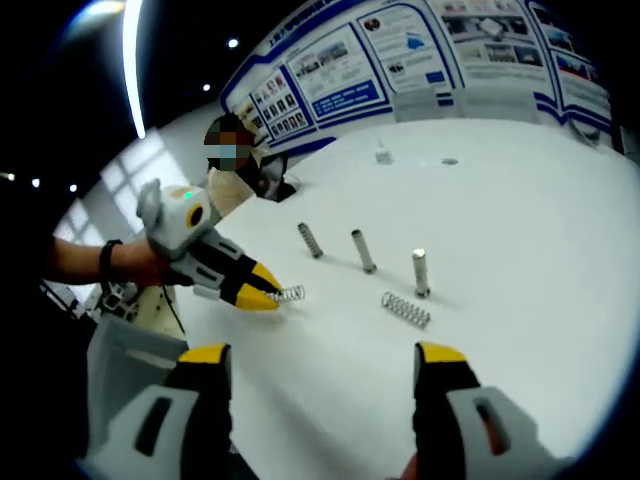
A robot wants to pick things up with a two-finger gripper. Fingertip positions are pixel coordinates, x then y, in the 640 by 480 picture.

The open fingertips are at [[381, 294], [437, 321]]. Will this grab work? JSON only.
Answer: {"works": true}

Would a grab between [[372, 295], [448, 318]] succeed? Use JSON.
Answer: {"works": true}

